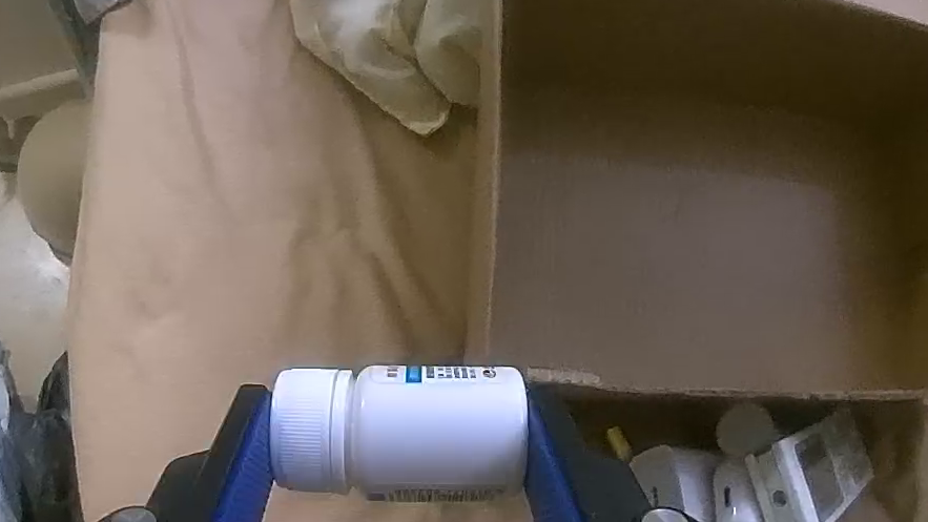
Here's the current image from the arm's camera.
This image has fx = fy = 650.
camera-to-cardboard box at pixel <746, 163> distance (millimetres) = 334
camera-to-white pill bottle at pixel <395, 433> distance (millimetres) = 105
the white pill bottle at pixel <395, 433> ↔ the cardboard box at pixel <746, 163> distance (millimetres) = 314
